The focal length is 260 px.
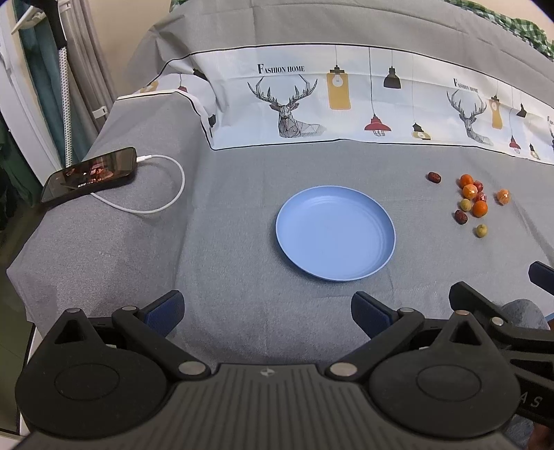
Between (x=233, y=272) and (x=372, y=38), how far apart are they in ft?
2.29

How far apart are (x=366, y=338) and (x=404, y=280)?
11.3cm

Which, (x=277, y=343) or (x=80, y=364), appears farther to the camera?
(x=277, y=343)

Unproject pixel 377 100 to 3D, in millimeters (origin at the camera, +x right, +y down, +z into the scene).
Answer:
(306, -370, 619)

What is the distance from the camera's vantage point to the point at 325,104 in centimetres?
63.1

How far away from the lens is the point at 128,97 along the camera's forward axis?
464mm

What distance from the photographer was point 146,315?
0.316 feet

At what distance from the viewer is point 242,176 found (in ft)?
1.76

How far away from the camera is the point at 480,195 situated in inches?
16.89

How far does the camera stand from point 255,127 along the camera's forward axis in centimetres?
63.9

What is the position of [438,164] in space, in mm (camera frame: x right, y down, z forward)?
(422, -166, 530)

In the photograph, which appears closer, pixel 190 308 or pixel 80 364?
pixel 80 364

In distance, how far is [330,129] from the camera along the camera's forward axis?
0.62 meters

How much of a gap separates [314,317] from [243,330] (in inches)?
3.94

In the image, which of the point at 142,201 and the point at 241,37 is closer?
the point at 142,201

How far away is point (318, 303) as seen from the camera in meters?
0.35

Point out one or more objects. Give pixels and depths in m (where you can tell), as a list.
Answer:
- phone [90, 178]: 0.289 m
- white charging cable [183, 186]

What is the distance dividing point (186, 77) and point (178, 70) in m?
0.07
